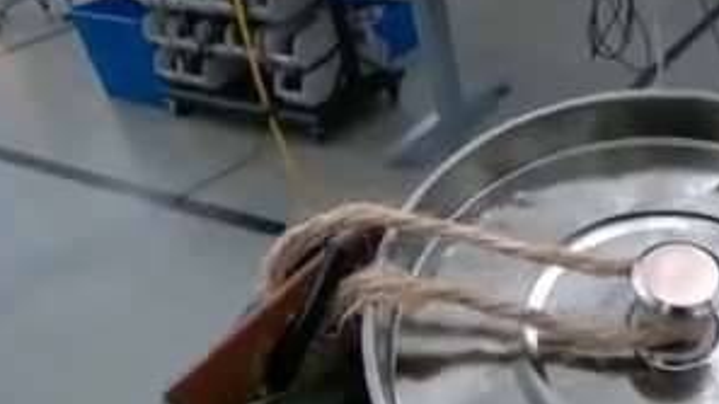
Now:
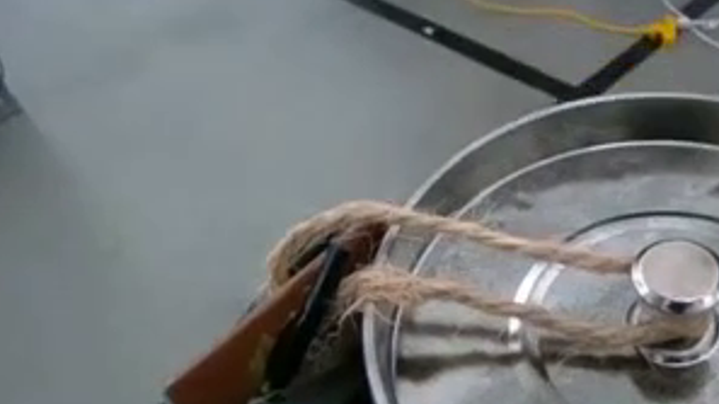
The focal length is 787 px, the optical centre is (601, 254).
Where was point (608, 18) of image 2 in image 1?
hidden
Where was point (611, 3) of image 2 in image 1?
hidden
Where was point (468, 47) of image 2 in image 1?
hidden
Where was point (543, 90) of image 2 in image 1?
hidden
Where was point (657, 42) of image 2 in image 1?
hidden
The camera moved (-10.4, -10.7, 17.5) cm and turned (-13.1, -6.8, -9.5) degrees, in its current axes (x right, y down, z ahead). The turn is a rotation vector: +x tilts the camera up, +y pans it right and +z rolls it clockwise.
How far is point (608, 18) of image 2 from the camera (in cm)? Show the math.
Same point in image 1: hidden, so can't triangulate
Depth by eye ≈ 231.8 cm
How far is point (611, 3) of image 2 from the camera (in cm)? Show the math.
Same point in image 1: hidden, so can't triangulate
Depth by eye ≈ 236.9 cm
